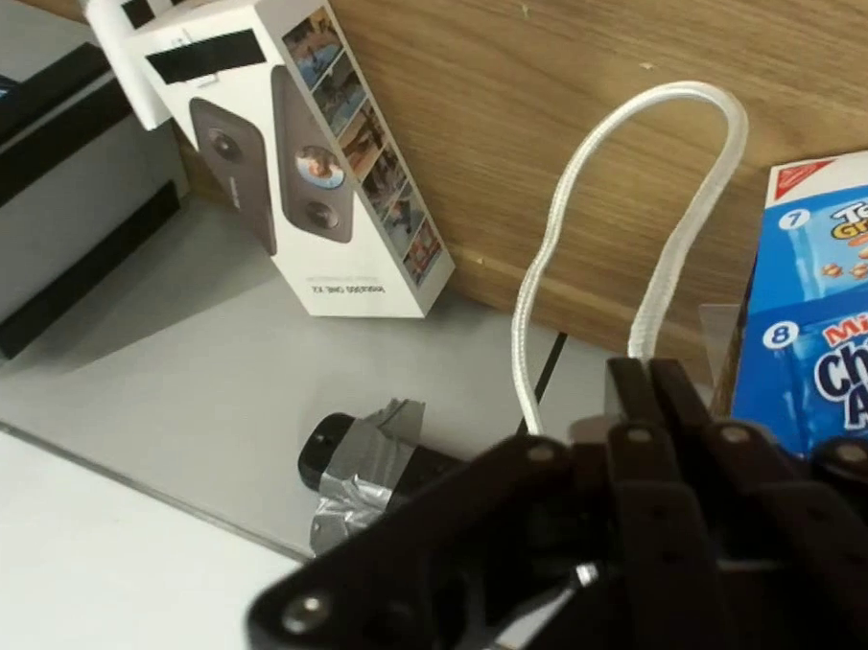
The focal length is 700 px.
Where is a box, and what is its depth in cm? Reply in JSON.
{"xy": [249, 66], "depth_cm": 39.7}
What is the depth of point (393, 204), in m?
0.478
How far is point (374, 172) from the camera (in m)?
0.459
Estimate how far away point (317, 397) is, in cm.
51.8
